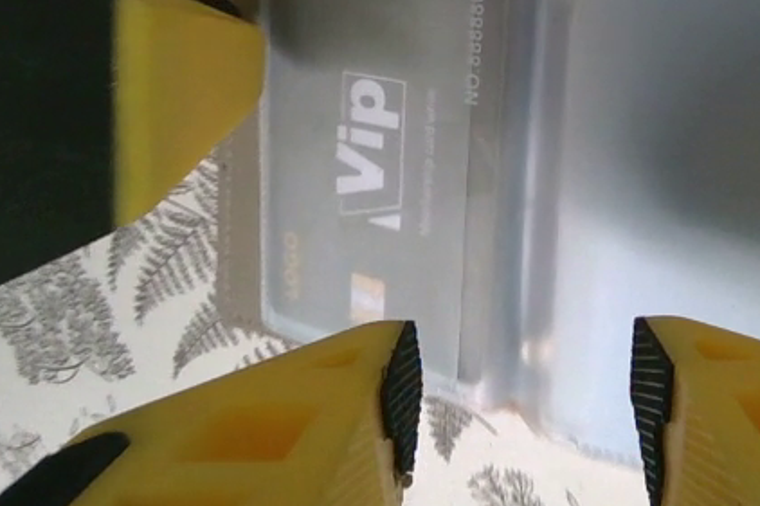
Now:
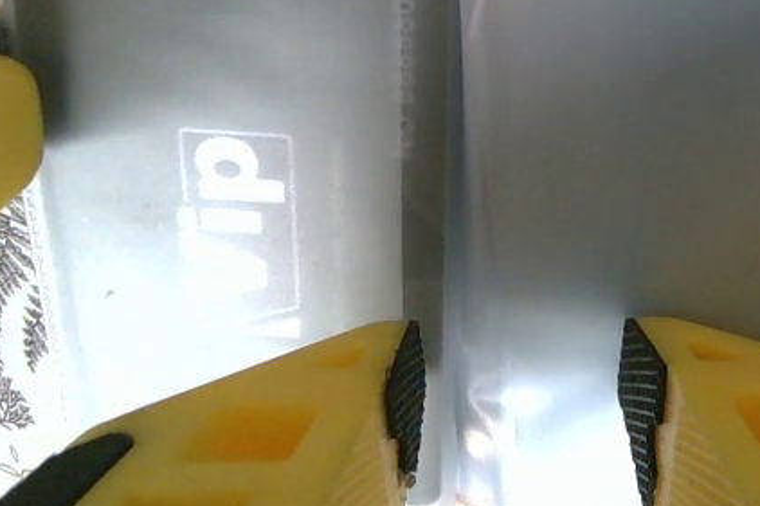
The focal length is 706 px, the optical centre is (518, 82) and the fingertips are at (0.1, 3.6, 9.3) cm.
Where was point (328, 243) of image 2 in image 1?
[422, 161]
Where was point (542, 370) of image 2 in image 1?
[585, 289]
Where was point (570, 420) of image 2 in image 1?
[607, 338]
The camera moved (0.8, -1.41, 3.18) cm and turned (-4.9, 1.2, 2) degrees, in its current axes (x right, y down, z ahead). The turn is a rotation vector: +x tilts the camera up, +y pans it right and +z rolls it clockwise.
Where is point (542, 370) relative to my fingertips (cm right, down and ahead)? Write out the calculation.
Match in image 1: (585, 289)
Lens distortion: small
With the camera's turn undone = (585, 289) rotated by (4.9, -1.2, -2) degrees = (575, 222)
Disparity in y = 222 - 370 = -148 px
Pixels from centre = 222 - 82 = 140 px
Depth = (focal length * move down - pixels from centre * move ahead) / disparity = (706 * (-1.41) - 140 * 3.18) / (-148) = (-995.46 - 445.2) / (-148) = -1440.66 / (-148) = 9.7 cm
Right of the camera = (x - centre x) * depth / focal length = (542 - 518) * 9.7 / 706 = 0.3 cm
Down from the camera = (y - centre y) * depth / focal length = (370 - 82) * 9.7 / 706 = 4.0 cm
From the fingertips = (right, down, depth) - fingertips = (0.3, 4.0, 9.7) - (0.1, 3.6, 9.3) = (0.2, 0.4, 0.4) cm
Between the fingers? yes
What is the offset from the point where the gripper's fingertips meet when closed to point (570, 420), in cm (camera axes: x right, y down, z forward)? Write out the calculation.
Match in image 1: (607, 338)
Lens distortion: small
With the camera's turn undone = (607, 338) rotated by (4.9, -1.2, -2) degrees = (597, 268)
Disparity in y = 268 - 420 = -152 px
Pixels from centre = 268 - 82 = 186 px
Depth = (focal length * move down - pixels from centre * move ahead) / disparity = (706 * (-1.41) - 186 * 3.18) / (-152) = (-995.46 - 591.48) / (-152) = -1586.94 / (-152) = 10.4 cm
Right of the camera = (x - centre x) * depth / focal length = (570 - 518) * 10.4 / 706 = 0.8 cm
Down from the camera = (y - centre y) * depth / focal length = (420 - 82) * 10.4 / 706 = 5.0 cm
From the fingertips = (right, down, depth) - fingertips = (0.8, 5.0, 10.4) - (0.1, 3.6, 9.3) = (0.7, 1.4, 1.1) cm
Between the fingers? no
